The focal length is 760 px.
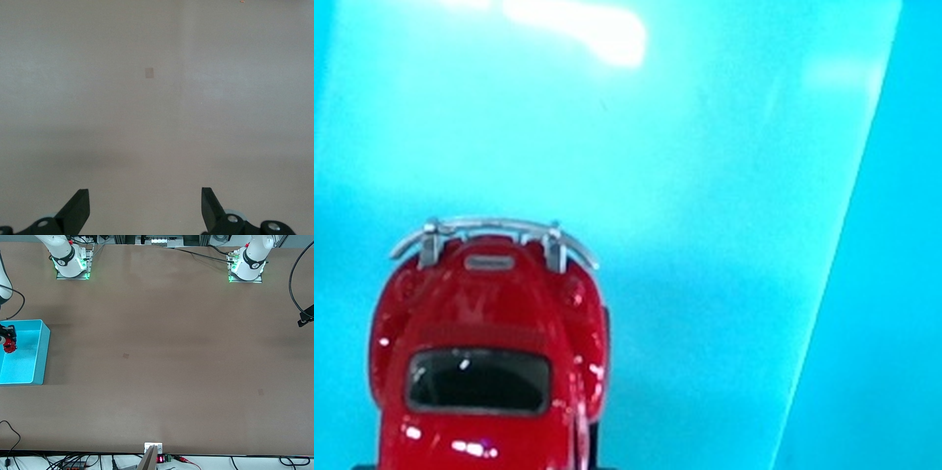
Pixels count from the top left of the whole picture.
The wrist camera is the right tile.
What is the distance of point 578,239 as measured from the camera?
31.2 cm

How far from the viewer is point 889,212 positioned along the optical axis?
306mm

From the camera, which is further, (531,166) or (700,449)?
(700,449)

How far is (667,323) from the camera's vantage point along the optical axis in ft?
1.067

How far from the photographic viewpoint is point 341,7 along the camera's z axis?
0.280m

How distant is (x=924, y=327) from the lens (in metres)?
0.272

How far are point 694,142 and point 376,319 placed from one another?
192mm

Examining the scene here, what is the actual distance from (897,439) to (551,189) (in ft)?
0.510

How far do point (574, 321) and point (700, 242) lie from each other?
0.583ft

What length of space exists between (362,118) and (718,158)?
5.68 inches

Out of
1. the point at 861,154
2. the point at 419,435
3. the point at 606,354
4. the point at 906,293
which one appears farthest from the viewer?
the point at 861,154

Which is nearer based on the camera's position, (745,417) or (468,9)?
(468,9)

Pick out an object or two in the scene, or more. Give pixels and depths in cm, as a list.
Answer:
- tiny glossy red beetle toy [488,441]: 12.6 cm

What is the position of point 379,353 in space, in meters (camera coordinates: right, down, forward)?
(-0.050, 0.024, 0.147)

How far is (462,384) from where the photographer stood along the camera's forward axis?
13.0cm

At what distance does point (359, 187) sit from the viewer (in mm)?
293

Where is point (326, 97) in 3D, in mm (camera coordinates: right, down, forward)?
(-117, -54, 284)

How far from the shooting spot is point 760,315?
33.2 centimetres
